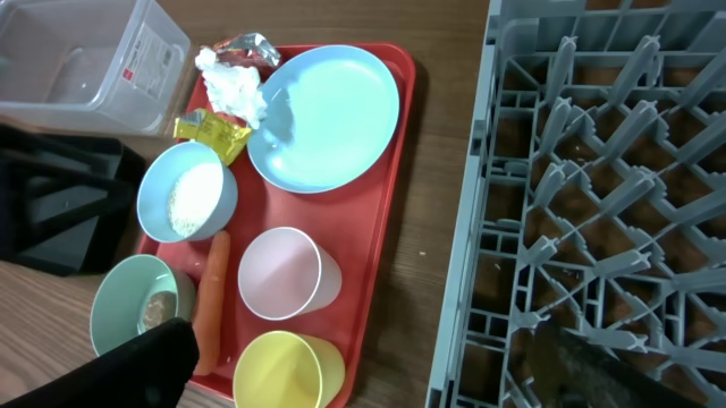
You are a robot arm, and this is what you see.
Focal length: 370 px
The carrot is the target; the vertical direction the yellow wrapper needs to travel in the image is down.
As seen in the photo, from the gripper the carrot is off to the left.
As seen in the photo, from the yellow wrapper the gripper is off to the right.
